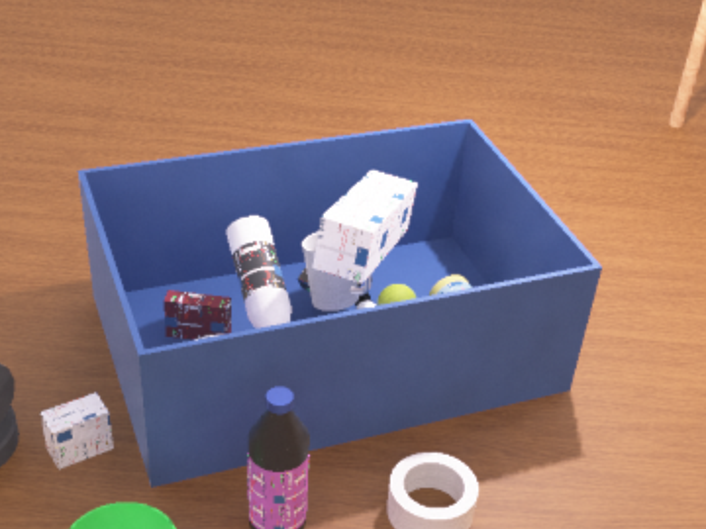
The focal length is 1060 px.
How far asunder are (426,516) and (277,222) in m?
0.578

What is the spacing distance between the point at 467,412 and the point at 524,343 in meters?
0.128

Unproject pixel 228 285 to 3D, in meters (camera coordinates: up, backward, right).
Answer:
(-0.033, -1.647, -0.192)

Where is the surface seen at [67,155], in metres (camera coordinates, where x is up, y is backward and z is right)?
(0.192, -1.925, -0.508)

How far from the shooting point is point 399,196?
1.444 m

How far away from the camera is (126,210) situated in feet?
5.036

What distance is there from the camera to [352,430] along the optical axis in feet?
4.542

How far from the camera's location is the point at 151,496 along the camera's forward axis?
4.273 ft

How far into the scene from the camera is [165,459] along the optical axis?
1.294 metres

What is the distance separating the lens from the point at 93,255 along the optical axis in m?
1.493

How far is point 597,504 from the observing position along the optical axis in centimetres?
133.1

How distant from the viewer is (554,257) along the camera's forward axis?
57.92 inches

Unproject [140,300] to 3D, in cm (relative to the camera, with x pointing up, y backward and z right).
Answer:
(-5.6, -160.3, -31.9)

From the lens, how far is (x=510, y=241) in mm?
1587
